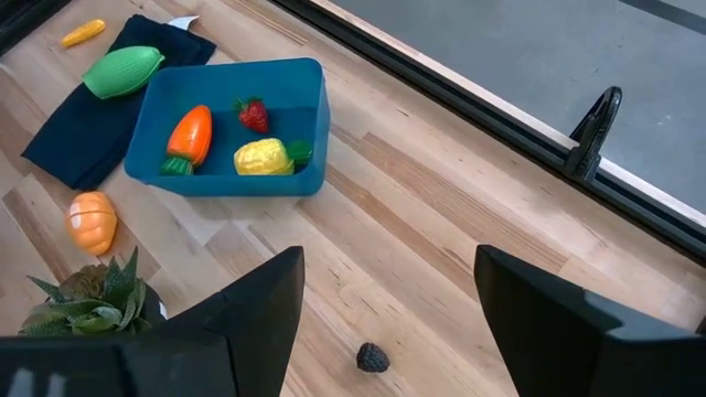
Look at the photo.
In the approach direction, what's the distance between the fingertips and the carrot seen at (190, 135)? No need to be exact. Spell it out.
twenty-eight centimetres

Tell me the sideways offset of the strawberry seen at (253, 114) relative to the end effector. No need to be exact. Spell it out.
left by twelve centimetres

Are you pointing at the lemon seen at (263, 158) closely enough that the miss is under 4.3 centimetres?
nope

